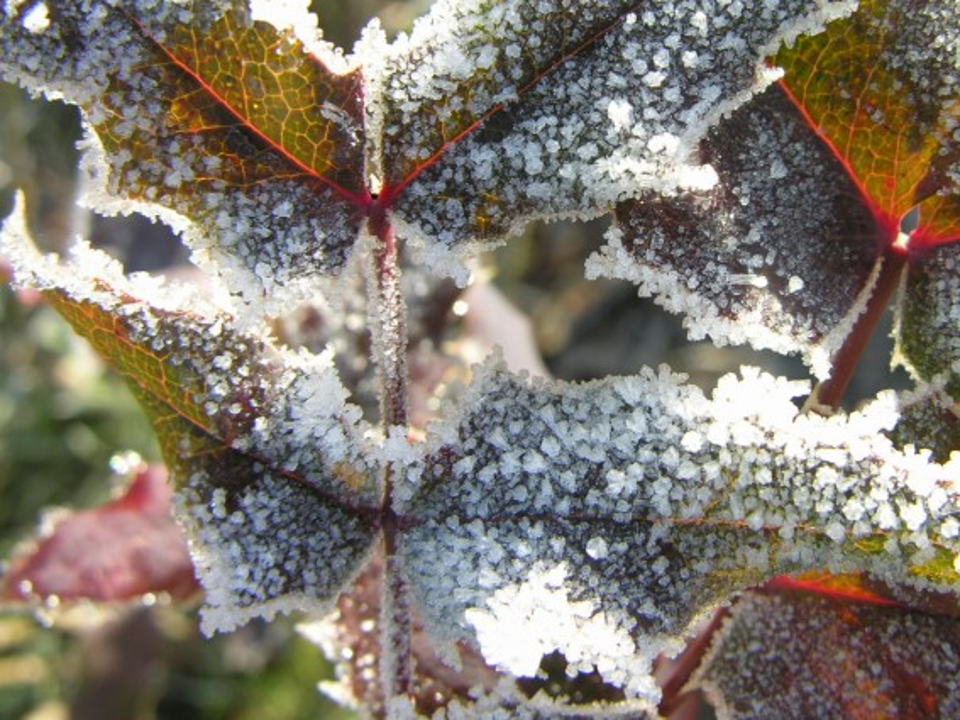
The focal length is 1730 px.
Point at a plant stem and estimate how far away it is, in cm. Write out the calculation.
Location: (864, 327)
Endpoints: (825, 407), (903, 243)
Apparent size = √((903 - 825)² + (407 - 243)²) = 182 px
Real size ≈ 1.3 cm
Depth = focal length × real size / apparent size = 1730 × 1.3 / 182 = 12.4 cm
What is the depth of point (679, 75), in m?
0.107
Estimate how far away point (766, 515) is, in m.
0.106
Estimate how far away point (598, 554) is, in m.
0.108
